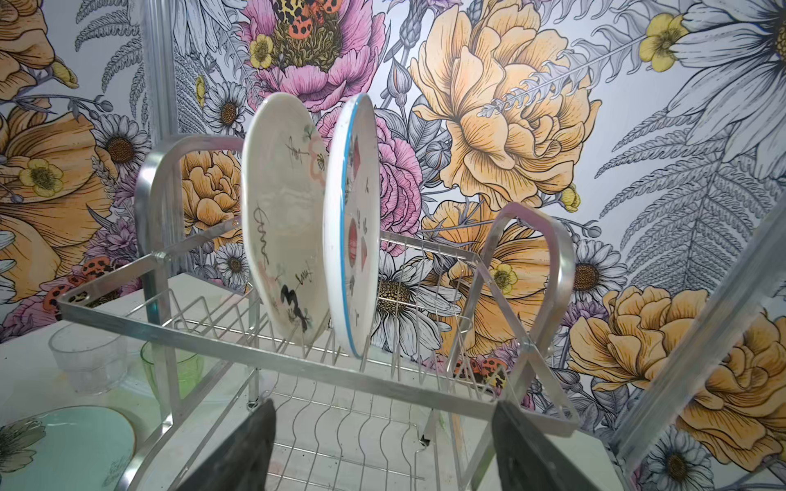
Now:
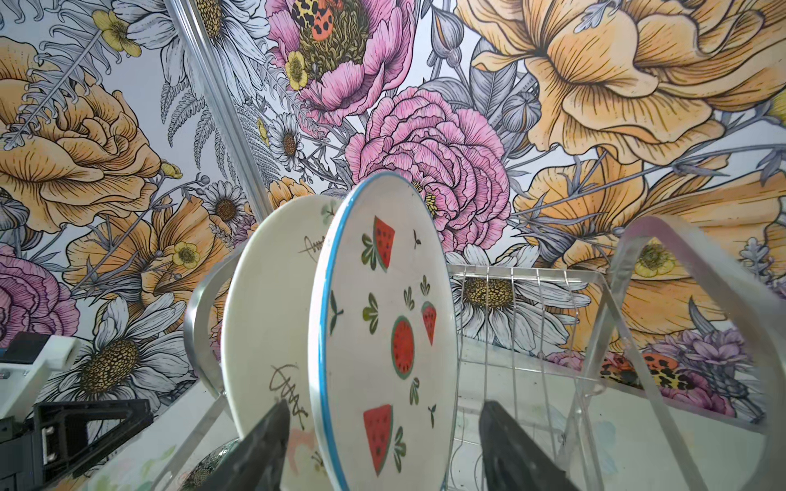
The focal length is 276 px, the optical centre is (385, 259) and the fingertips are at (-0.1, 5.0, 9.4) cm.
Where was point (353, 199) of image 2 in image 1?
[355, 110]
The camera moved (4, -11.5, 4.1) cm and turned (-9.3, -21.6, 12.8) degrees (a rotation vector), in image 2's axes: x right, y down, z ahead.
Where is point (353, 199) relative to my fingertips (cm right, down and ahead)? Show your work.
Match in image 1: (355, 110)
Lens distortion: small
With the camera's turn undone = (355, 110) rotated by (9.3, 21.6, -12.8) degrees = (420, 44)
Shift in y = 44 - 199 = -155 px
Pixels from centre = 44 - 259 = -215 px
Depth = (focal length × move down - pixels from centre × move ahead) / shift = (276 × (-11.5) - (-215) × 4.1) / (-155) = (-3174 - (-881.5)) / (-155) = -2292.5 / (-155) = 14.8 cm
Right of the camera ≈ -1.7 cm
Down from the camera ≈ -3.0 cm
From the fingertips = (right, down, depth) - fingertips = (-1.7, -3.0, 14.8) - (-0.1, 5.0, 9.4) = (-1.6, -8.0, 5.4) cm
Between the fingers? no
